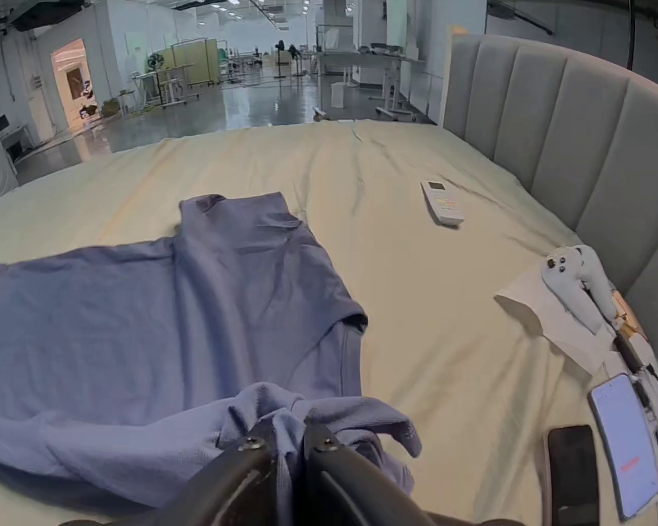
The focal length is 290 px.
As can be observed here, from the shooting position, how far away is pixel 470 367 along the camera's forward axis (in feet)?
0.81

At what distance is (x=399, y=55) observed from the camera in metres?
2.65

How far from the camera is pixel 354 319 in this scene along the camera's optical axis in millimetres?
276

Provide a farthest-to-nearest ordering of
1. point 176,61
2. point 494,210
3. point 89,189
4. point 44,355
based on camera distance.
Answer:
point 176,61, point 89,189, point 494,210, point 44,355

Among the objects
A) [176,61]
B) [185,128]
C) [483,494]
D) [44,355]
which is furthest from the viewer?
[176,61]

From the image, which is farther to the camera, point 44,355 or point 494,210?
point 494,210

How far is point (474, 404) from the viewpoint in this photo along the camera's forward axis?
0.719ft

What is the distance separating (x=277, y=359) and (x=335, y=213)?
0.26 meters

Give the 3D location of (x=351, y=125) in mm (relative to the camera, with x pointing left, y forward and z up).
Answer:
(-78, 855, 431)

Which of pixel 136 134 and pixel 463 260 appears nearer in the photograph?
pixel 463 260

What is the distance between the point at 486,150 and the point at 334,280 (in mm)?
659

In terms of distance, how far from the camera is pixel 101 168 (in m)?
0.68

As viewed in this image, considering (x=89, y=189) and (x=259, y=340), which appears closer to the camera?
(x=259, y=340)

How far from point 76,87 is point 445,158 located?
26.850ft

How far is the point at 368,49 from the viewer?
2.59 meters

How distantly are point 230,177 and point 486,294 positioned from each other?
0.48 metres

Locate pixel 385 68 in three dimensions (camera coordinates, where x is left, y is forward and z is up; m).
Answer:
(-0.656, 2.702, 2.108)

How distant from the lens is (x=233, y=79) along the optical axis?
546.9 centimetres

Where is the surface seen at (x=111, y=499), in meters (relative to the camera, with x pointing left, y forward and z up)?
(0.158, 0.121, -0.172)

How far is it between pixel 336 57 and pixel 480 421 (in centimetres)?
308.5

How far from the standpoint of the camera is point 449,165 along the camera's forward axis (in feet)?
2.03

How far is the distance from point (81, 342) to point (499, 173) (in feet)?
2.72

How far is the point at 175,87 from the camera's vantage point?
4319 mm
